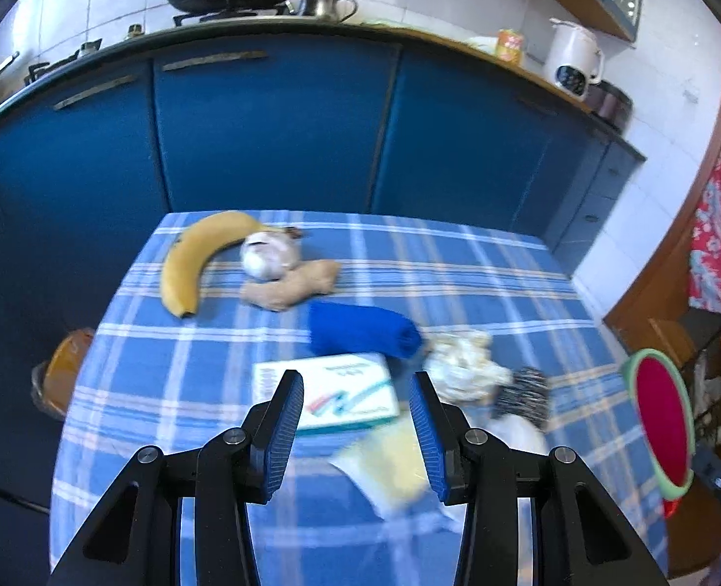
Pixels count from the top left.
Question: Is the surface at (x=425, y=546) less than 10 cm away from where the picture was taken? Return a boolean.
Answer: false

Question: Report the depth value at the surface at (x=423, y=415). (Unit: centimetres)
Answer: 9.2 cm

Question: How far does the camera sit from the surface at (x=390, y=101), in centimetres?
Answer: 44.7 cm

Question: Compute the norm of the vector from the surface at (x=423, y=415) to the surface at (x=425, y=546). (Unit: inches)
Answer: 5.0 in

